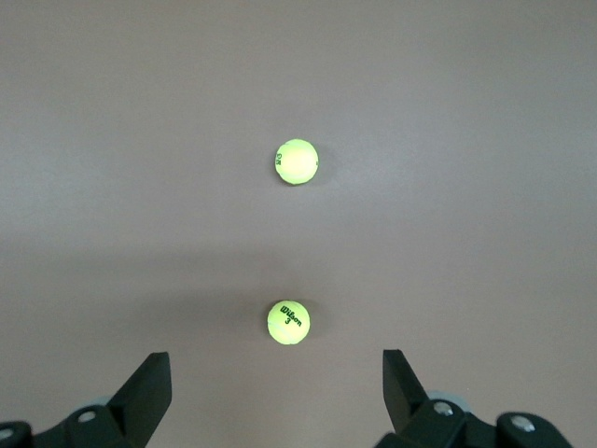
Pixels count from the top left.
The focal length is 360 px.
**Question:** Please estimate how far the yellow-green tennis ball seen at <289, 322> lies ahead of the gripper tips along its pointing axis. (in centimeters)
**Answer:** 37.1 cm

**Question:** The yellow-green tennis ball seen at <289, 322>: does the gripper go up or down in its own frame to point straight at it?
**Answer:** down

